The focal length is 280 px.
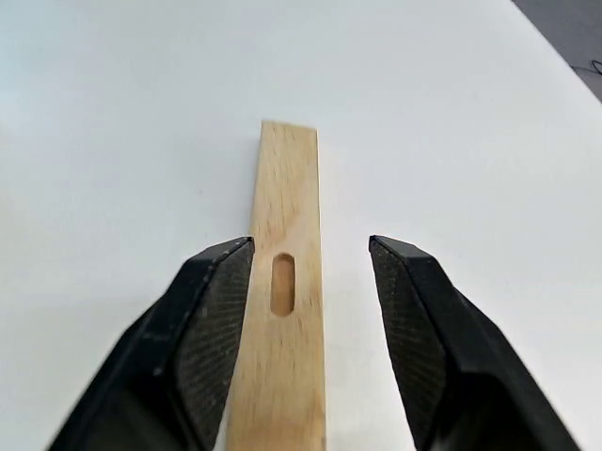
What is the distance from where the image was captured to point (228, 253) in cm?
7.7

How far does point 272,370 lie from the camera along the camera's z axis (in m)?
0.103

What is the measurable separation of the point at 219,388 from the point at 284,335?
0.139ft

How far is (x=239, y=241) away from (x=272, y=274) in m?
0.038

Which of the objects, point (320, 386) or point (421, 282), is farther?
point (320, 386)

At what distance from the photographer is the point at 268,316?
111mm

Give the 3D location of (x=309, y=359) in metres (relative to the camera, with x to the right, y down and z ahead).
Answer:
(0.001, 0.047, 0.106)

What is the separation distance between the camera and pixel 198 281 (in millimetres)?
66

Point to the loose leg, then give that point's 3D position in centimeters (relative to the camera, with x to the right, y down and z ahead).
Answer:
[285,376], at (-0.8, 5.1, 10.2)

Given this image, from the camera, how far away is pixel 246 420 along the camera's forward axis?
95 mm

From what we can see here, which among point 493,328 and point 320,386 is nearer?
point 493,328

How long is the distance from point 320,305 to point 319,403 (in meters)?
0.035

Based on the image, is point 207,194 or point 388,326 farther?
point 207,194

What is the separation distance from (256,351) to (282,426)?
0.99 inches

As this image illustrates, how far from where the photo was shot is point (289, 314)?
114 mm

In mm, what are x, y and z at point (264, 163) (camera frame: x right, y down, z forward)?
(-24, -37, 154)

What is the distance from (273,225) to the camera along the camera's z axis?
13.5 centimetres

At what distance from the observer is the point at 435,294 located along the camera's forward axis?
0.202 ft
